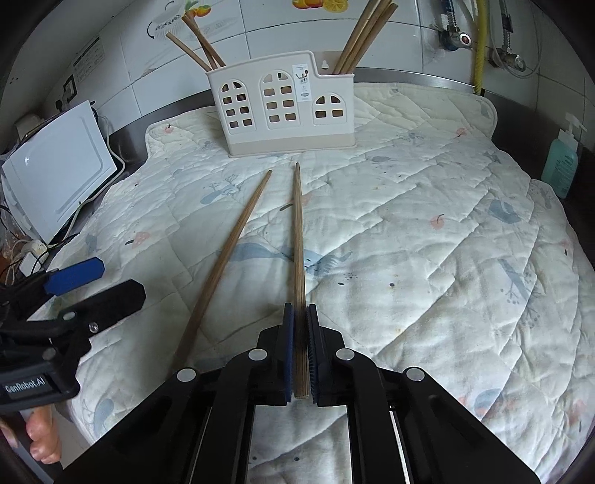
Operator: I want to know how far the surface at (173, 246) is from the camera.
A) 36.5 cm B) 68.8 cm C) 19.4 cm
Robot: C
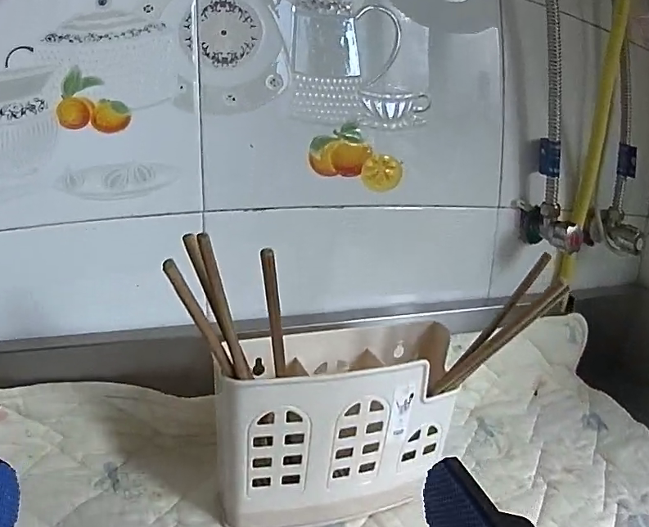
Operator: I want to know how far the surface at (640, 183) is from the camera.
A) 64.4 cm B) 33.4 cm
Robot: A
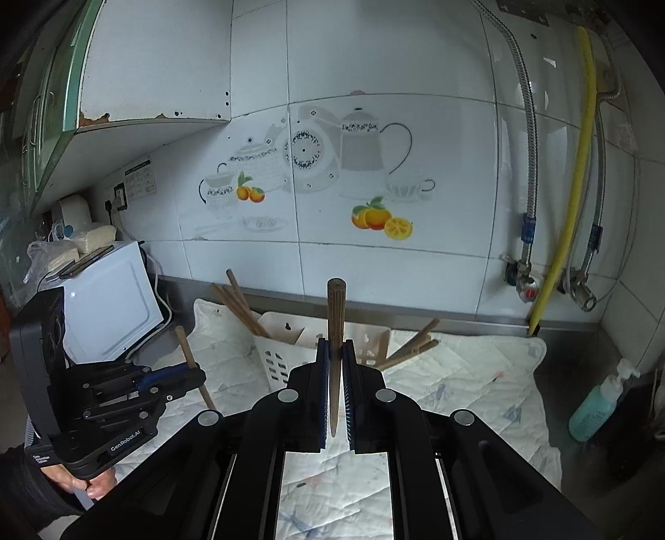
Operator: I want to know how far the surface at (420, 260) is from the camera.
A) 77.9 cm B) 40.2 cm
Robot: B
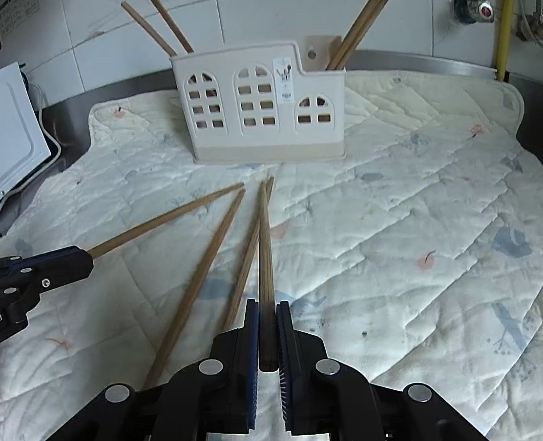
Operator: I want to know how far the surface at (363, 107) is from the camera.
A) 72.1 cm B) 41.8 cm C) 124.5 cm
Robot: B
